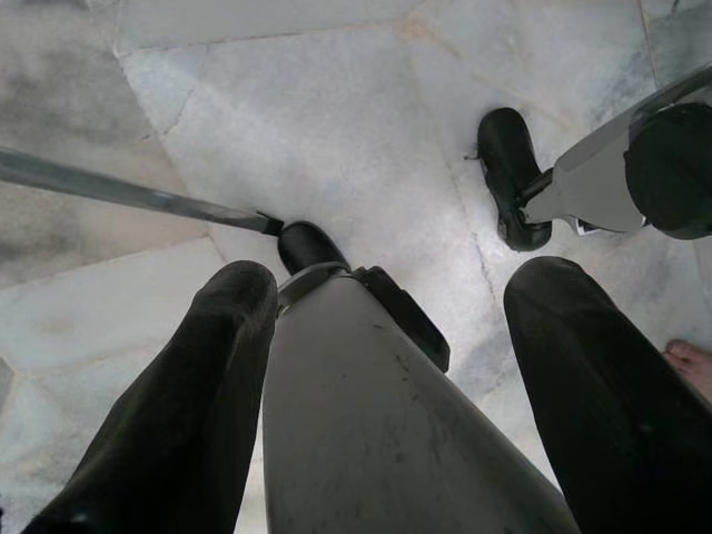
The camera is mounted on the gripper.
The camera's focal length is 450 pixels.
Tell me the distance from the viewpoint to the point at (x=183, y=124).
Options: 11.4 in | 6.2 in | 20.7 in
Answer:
20.7 in
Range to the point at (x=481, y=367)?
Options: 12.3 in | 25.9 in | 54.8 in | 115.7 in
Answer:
25.9 in
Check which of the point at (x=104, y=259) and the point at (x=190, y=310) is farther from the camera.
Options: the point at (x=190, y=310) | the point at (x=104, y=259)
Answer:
the point at (x=104, y=259)
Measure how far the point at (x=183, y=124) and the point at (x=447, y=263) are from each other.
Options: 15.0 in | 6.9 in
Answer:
15.0 in
